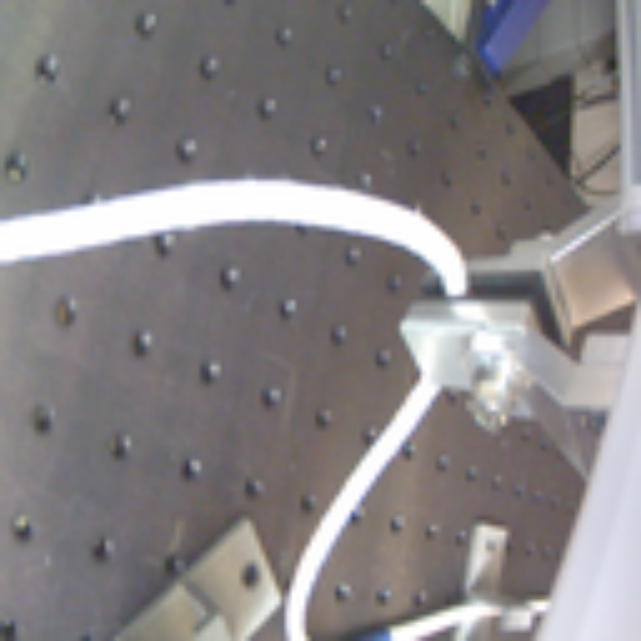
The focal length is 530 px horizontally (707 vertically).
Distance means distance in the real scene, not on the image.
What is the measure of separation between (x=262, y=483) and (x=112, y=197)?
0.095 meters

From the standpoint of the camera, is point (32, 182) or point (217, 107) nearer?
point (32, 182)

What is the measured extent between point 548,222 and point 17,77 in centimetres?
31.0

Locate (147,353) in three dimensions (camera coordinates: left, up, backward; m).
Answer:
(0.056, -0.007, -0.170)

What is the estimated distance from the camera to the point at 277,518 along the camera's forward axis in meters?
0.200

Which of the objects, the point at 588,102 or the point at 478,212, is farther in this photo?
the point at 588,102

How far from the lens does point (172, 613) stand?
16.7 centimetres

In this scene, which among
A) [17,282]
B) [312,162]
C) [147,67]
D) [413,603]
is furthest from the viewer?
[413,603]

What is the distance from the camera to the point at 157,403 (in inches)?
6.75

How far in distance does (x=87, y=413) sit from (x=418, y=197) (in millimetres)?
166

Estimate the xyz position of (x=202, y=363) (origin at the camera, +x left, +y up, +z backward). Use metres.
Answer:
(0.040, -0.010, -0.182)

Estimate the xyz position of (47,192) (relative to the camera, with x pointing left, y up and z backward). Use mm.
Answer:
(84, 31, -150)

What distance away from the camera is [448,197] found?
265mm

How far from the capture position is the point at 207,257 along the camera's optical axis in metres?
0.184

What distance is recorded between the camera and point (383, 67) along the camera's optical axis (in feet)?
0.783

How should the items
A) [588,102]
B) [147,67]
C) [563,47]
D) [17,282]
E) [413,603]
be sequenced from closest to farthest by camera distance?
[17,282]
[147,67]
[413,603]
[563,47]
[588,102]

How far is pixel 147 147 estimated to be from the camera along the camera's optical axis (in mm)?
170

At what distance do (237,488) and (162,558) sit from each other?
0.034 m

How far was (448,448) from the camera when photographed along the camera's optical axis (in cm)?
26.3

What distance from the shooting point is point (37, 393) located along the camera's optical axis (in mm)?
147

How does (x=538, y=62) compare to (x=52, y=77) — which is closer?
(x=52, y=77)

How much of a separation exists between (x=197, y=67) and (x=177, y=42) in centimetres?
1.0
